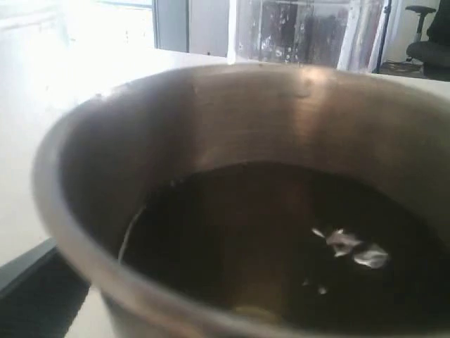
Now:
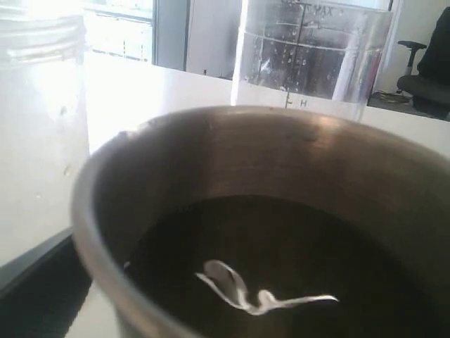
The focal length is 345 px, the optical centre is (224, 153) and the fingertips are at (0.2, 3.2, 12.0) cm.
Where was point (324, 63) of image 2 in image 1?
[323, 25]
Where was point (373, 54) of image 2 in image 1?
[372, 9]
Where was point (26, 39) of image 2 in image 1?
out of view
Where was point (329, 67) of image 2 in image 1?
[328, 29]
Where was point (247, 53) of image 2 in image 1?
[242, 21]
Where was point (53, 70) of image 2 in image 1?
[31, 41]
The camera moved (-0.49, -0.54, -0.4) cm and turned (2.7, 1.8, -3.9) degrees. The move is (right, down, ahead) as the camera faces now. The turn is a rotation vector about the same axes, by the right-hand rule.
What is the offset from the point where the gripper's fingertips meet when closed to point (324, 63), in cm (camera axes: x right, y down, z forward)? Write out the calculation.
Match in image 1: (323, 25)
Lens distortion: small
Without the rotation = (323, 25) rotated by (-2.7, -1.8, 3.9) degrees = (318, 51)
Shift in y = 51 - 63 = -12 px
Pixels from centre = 51 - 153 = -102 px
Depth = (focal length × move down - pixels from centre × move ahead) / shift = (345 × (-0.54) - (-102) × (-0.4)) / (-12) = (-186.3 - 40.8) / (-12) = -227.1 / (-12) = 18.9 cm
Right of the camera = (x - centre x) × depth / focal length = (324 - 224) × 18.9 / 345 = 5.5 cm
Down from the camera = (y - centre y) × depth / focal length = (63 - 153) × 18.9 / 345 = -4.9 cm
Offset = (right, down, depth) - fingertips = (5.5, -4.9, 18.9) - (0.2, 3.2, 12.0) = (5.3, -8.1, 6.9) cm
Would closing now pinch that exact spot? no
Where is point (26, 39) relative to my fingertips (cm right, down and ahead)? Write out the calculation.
Match in image 1: out of view, so can't triangulate
Estimated depth ≈ 10.7 cm
Right of the camera = (x - centre x) × depth / focal length = (26 - 224) × 10.7 / 345 = -6.1 cm
Down from the camera = (y - centre y) × depth / focal length = (39 - 153) × 10.7 / 345 = -3.5 cm
Offset = (right, down, depth) - fingertips = (-6.1, -3.5, 10.7) - (0.2, 3.2, 12.0) = (-6.3, -6.7, -1.3) cm
Would closing now pinch that exact spot? no
